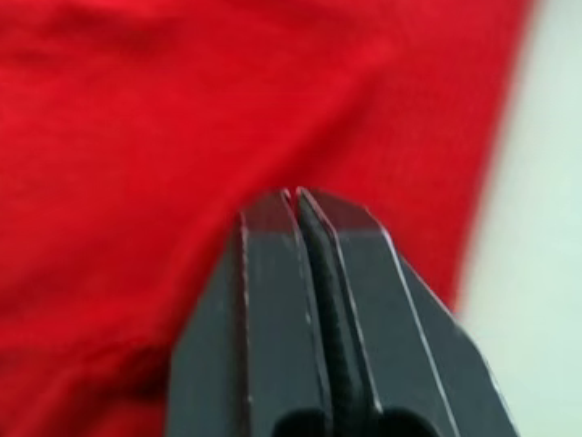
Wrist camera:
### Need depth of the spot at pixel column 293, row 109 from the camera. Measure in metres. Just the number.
0.114

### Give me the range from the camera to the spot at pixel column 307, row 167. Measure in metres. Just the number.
0.107

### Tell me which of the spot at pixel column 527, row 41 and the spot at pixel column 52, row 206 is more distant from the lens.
spot at pixel column 527, row 41

